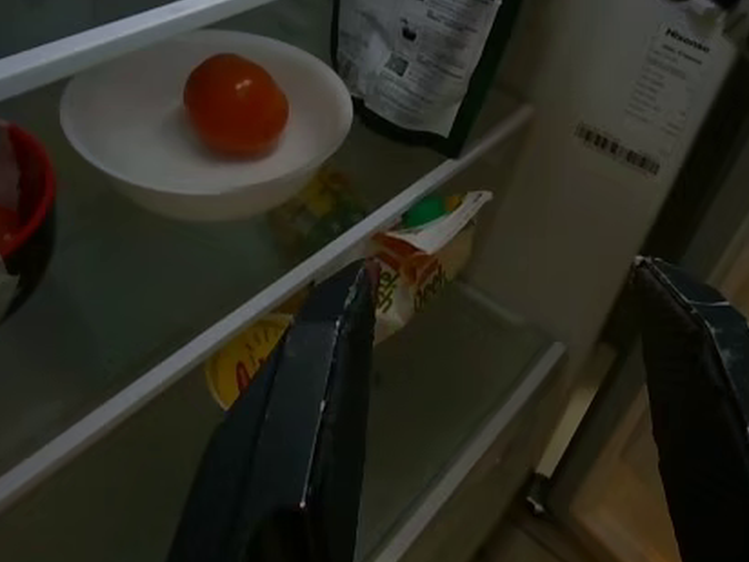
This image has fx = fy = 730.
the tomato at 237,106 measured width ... 0.06 m
